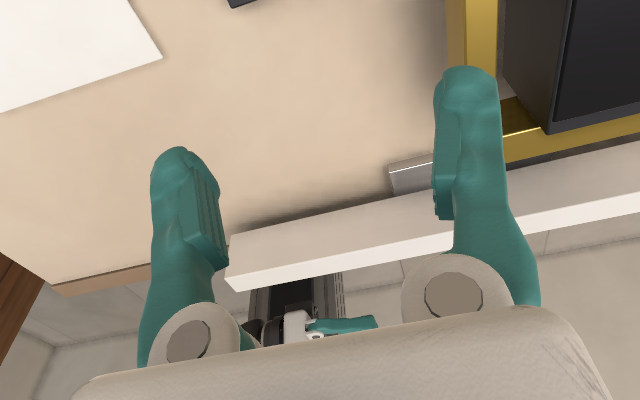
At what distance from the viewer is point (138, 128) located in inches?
13.86

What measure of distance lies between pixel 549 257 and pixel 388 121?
6.294 feet

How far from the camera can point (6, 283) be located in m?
0.95

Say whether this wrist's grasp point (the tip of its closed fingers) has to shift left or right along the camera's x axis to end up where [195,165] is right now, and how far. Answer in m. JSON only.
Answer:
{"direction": "left", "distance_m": 0.037}

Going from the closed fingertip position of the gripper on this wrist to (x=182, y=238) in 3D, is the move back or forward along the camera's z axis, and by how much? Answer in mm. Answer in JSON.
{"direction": "back", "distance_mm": 26}

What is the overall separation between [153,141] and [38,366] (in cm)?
273.9

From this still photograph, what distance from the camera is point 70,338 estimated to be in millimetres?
2390

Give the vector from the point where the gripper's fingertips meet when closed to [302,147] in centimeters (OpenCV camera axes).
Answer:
(-1.6, -3.1, 25.4)

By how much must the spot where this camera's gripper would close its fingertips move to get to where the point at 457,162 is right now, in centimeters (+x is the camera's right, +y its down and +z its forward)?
(3.2, 1.2, -3.7)

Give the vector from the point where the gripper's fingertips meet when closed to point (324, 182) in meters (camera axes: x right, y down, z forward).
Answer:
(0.006, 0.002, 0.290)

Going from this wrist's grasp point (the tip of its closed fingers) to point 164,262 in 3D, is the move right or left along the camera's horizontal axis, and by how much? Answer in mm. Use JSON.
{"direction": "left", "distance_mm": 37}

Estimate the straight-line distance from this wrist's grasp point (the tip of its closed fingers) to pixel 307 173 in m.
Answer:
0.28

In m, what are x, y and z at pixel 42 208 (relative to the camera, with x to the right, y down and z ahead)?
(-0.309, 0.009, 0.424)

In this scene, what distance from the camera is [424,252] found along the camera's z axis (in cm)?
37.5

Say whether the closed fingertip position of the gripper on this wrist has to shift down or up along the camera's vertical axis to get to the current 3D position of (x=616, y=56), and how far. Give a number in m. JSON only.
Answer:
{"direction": "up", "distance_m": 0.063}

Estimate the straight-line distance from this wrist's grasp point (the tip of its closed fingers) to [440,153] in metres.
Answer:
0.04

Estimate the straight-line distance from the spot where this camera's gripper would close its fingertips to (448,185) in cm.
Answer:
5.0

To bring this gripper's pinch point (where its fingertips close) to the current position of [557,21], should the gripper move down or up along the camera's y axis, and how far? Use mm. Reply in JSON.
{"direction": "up", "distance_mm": 80}

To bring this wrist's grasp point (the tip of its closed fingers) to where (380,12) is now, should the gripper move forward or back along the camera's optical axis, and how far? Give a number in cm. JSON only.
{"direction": "forward", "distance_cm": 16.4}

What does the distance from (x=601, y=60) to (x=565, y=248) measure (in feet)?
6.54
